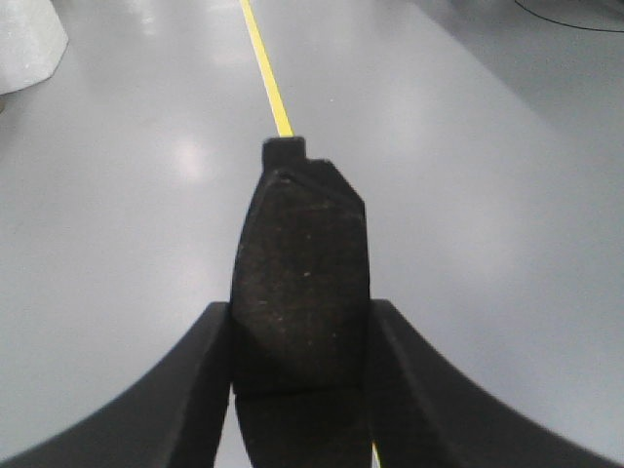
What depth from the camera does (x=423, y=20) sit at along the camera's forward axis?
105.28 inches

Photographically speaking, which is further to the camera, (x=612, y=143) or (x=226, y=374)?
(x=612, y=143)

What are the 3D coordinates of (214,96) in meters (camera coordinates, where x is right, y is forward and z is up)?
(-0.406, 2.279, 0.556)

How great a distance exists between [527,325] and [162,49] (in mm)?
2424

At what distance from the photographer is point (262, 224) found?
11.7 centimetres

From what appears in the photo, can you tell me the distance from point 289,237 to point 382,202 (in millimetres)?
1512

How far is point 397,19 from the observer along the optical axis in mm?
2736

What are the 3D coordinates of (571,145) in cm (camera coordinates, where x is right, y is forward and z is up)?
(96.4, 172.2, 24.1)

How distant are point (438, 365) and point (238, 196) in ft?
5.33

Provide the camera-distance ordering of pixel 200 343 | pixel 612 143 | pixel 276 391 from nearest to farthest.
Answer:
pixel 200 343, pixel 276 391, pixel 612 143

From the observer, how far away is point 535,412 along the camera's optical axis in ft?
3.44

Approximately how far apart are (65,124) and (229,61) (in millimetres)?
866

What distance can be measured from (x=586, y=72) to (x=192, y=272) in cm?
185.1

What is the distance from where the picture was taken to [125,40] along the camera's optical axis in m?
2.96

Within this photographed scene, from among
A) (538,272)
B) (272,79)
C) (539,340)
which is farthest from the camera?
(272,79)

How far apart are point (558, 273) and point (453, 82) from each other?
1.11 m

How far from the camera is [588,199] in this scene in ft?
4.99

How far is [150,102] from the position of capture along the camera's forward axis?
2.31m

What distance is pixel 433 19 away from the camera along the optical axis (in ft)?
8.80

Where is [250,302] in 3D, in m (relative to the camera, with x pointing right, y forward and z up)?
(-0.013, 0.123, -0.023)

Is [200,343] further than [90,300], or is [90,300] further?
[90,300]

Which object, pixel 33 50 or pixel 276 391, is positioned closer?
pixel 276 391

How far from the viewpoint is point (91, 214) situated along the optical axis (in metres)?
1.73
